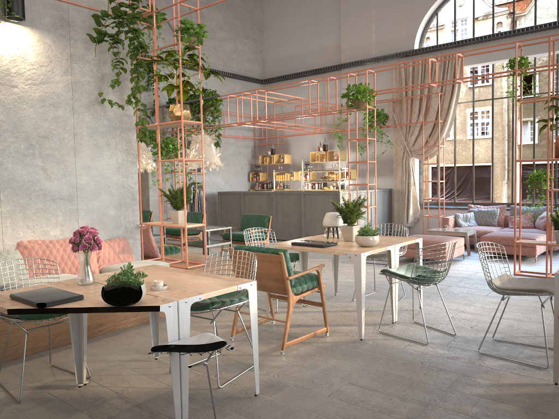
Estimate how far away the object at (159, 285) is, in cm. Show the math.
Endpoints: (150, 286), (167, 286)
Physical size: about 11.5 cm
Size in the image = 167 - 150 = 17 px
Focal length: about 480 px
Distance = focal length * physical size / size in the image = 480 * 11.5 / 17 = 324.7 cm
